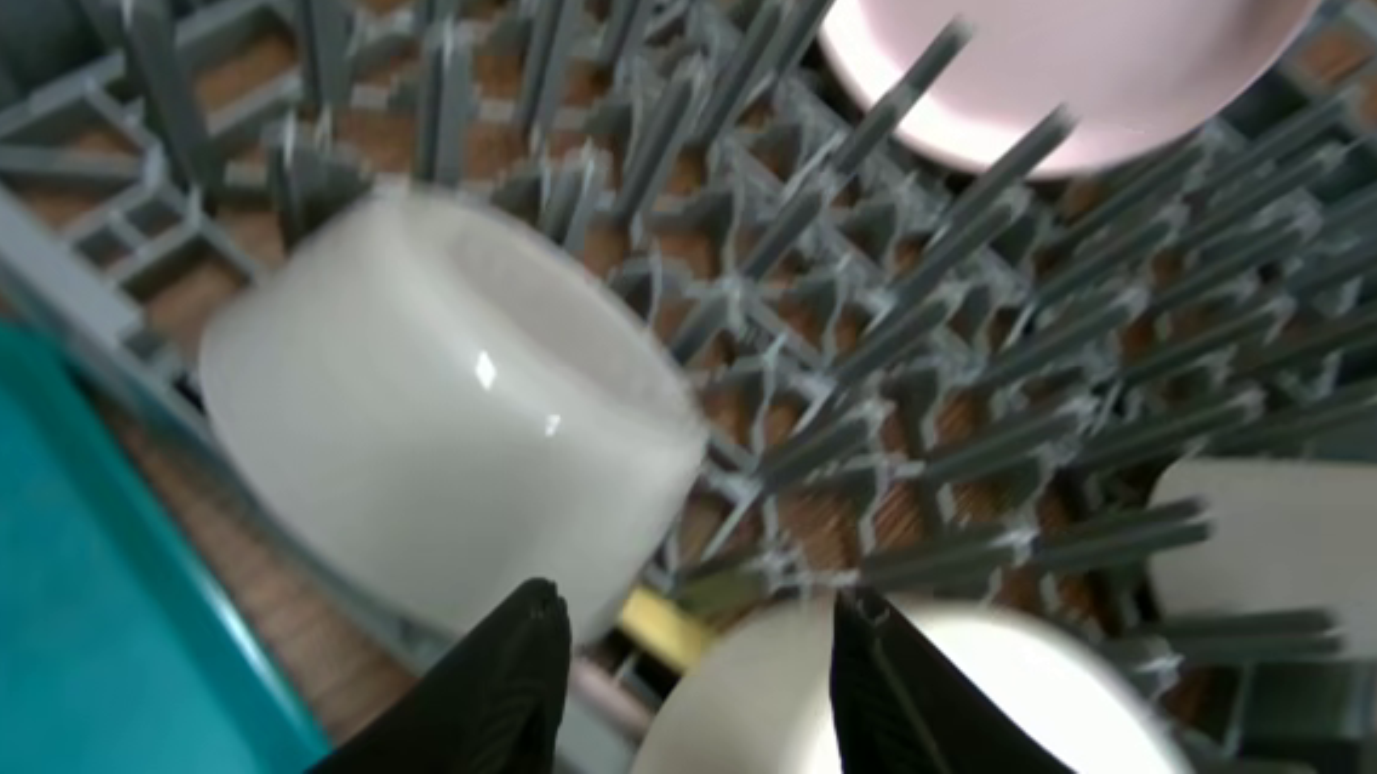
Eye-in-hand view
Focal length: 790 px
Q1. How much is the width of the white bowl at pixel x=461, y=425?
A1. 9.5 cm

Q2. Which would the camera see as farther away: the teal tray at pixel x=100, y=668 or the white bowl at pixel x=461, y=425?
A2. Probably the teal tray.

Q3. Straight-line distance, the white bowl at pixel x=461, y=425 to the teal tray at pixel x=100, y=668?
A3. About 15.7 cm apart.

